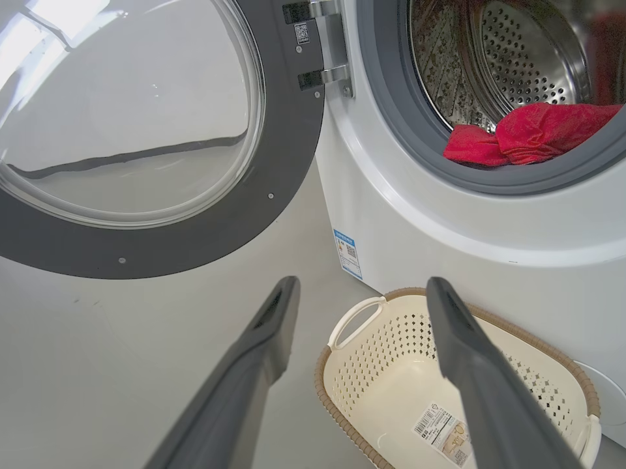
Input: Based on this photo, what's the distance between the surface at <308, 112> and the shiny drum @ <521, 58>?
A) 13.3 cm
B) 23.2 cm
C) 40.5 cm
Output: C
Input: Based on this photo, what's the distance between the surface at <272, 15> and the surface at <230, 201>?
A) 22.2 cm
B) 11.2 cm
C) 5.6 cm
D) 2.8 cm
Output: A
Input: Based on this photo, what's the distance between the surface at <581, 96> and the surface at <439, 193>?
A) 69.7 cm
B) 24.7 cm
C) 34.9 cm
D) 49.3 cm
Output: C
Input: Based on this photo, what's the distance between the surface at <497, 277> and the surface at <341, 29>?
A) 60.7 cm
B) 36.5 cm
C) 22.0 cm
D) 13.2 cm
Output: B
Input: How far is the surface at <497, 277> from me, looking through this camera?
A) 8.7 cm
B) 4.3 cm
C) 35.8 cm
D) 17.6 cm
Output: C
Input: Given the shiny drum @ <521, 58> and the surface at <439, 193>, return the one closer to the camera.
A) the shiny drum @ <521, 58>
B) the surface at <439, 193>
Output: B
